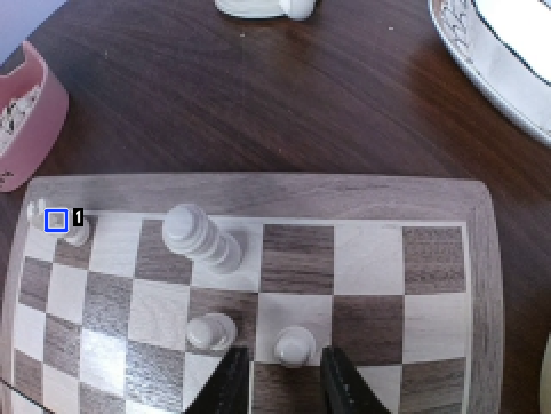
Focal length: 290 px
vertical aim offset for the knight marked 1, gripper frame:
Up by 3.6 centimetres
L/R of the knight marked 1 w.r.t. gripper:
Left
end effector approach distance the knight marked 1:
3.5 centimetres
